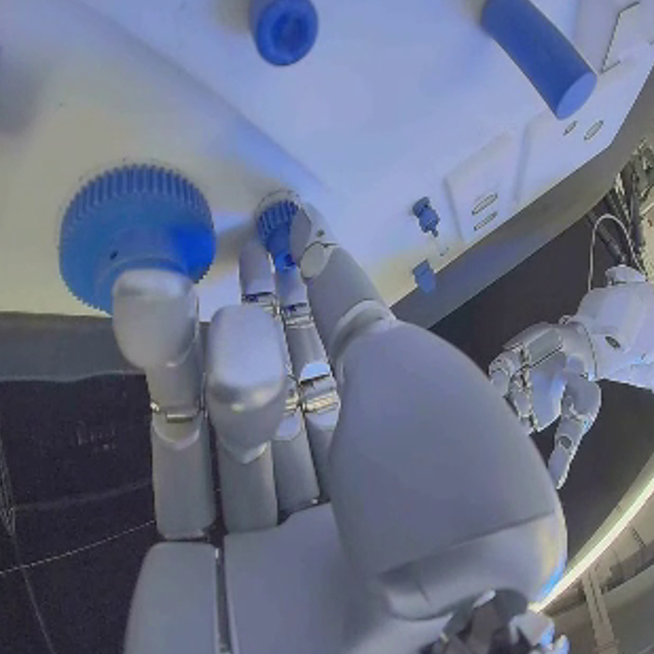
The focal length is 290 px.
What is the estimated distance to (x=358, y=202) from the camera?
0.149 m

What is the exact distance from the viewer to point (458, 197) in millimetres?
176

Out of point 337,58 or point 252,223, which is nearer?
point 337,58

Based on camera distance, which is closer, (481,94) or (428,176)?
(481,94)

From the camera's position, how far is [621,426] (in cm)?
79.0

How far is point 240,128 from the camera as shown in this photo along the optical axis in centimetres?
8.6

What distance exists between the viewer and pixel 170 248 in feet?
0.297

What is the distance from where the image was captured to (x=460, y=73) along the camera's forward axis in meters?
0.084

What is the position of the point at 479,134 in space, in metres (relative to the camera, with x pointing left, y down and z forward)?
(-0.083, -0.089, 0.132)

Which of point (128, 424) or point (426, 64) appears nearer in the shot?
point (426, 64)

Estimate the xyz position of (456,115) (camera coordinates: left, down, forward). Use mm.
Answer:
(-59, -82, 112)

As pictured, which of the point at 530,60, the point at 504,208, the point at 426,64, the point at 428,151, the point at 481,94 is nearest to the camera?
the point at 530,60

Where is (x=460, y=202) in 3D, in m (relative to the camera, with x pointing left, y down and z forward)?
(-0.094, -0.073, 0.183)

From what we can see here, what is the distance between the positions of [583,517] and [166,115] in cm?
155.3

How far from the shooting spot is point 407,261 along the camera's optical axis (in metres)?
0.257

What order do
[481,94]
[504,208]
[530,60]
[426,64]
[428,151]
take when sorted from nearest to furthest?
[530,60] < [426,64] < [481,94] < [428,151] < [504,208]

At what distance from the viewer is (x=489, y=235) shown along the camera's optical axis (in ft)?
0.991

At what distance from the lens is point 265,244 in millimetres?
127

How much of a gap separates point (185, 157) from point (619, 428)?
60.95 inches

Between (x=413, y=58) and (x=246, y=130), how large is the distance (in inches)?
2.31

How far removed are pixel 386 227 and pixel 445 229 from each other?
7.7 centimetres

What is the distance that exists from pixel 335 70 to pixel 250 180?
0.164 feet

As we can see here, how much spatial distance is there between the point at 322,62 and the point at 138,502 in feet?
2.420
